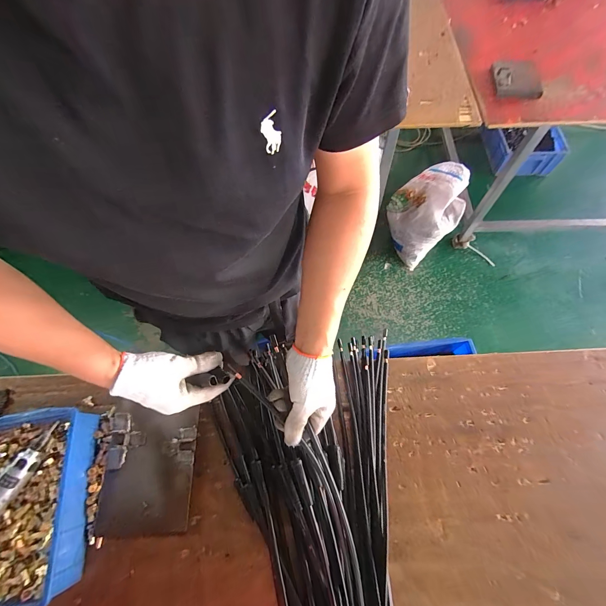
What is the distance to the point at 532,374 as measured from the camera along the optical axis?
61.6cm

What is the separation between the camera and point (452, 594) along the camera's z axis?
474 millimetres

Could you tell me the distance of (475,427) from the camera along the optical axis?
57.7 centimetres

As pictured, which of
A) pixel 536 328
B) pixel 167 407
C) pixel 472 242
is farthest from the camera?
pixel 472 242

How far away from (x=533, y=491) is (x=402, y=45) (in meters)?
0.709

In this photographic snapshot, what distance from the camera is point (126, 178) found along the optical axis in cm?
21.8

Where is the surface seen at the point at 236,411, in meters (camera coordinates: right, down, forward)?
(-0.135, 0.219, 0.589)

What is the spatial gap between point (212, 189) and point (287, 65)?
0.342ft

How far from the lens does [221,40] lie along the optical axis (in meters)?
0.178

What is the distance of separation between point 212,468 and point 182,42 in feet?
2.058

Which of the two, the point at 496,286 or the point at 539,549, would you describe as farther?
the point at 496,286

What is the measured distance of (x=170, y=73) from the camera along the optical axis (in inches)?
7.13

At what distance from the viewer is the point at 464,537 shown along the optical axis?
505 mm

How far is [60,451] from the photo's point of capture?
535mm

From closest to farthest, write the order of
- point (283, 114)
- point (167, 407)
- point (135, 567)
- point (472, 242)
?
1. point (283, 114)
2. point (167, 407)
3. point (135, 567)
4. point (472, 242)

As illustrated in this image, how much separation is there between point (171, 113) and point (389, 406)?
1.950ft

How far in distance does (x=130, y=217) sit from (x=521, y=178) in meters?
2.465

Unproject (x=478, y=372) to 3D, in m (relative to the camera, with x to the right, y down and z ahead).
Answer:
(0.374, 0.147, 0.619)

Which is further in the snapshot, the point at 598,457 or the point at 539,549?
the point at 598,457

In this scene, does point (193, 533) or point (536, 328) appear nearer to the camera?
point (193, 533)

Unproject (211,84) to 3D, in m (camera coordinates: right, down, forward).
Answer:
(-0.060, -0.144, 0.192)

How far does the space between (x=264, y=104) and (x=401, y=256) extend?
150.4 centimetres

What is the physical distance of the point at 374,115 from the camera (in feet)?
0.948
